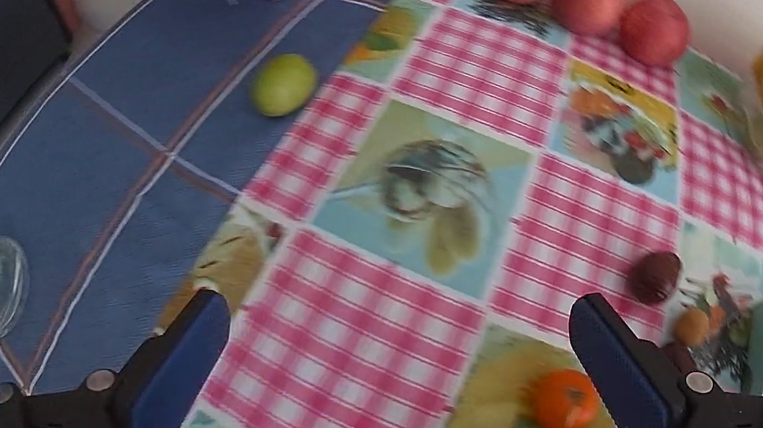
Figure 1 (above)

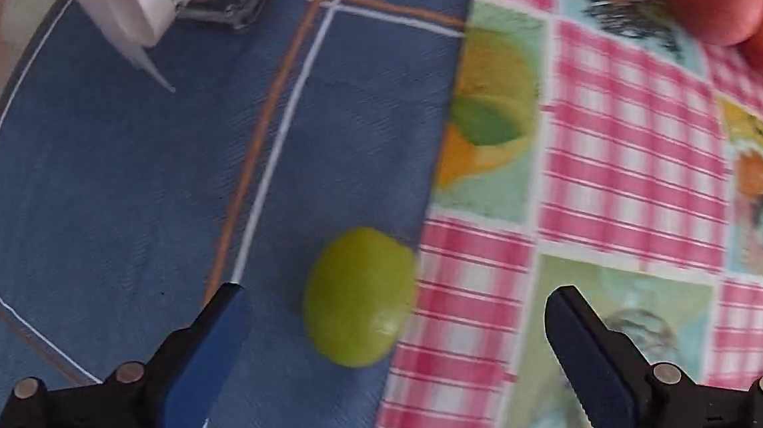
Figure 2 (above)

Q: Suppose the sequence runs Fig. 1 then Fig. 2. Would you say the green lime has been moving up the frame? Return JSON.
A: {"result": "no"}
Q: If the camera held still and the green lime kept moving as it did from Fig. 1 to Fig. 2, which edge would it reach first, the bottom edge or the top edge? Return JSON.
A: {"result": "the bottom edge"}
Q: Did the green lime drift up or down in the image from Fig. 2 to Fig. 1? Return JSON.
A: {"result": "up"}
